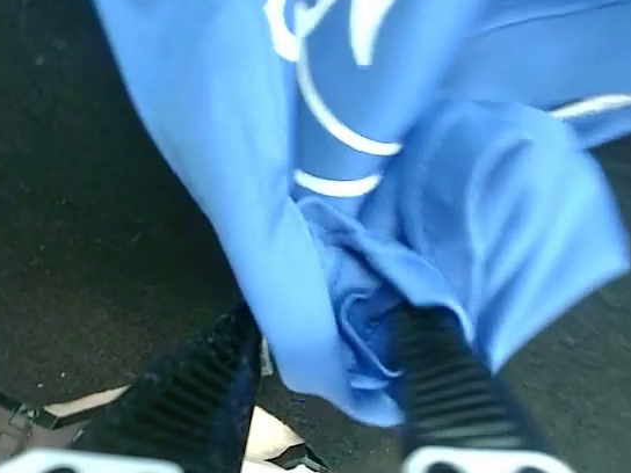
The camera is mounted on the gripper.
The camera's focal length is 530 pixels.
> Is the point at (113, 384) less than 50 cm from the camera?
yes
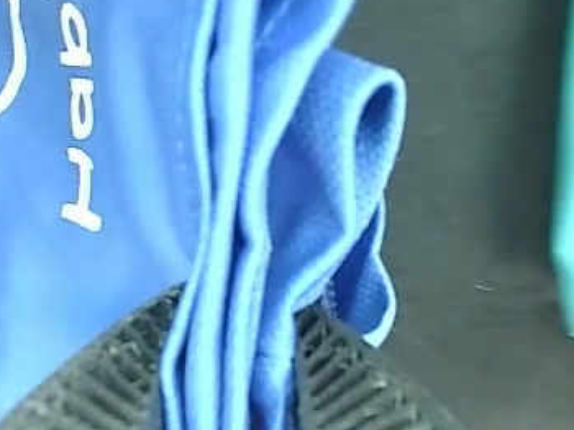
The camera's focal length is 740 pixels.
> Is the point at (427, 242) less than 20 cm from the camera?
no
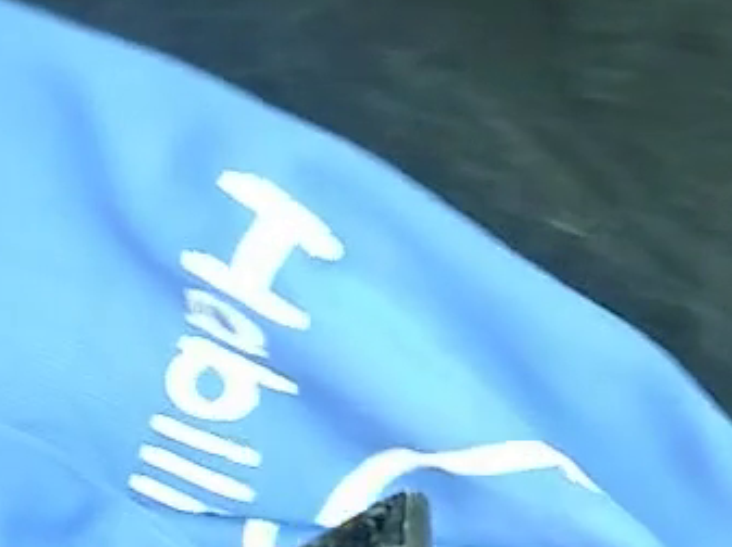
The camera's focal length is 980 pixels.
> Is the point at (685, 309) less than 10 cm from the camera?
no
